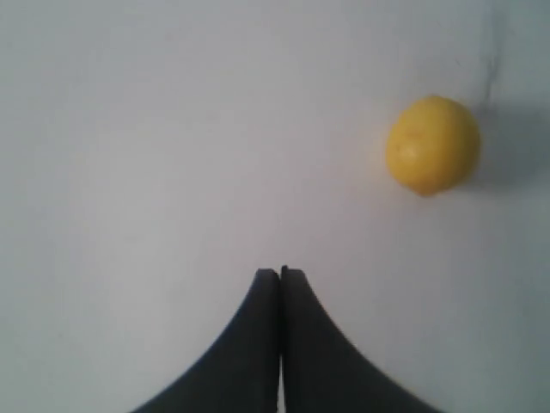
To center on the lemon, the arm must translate right.
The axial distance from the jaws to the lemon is 13.5 cm.
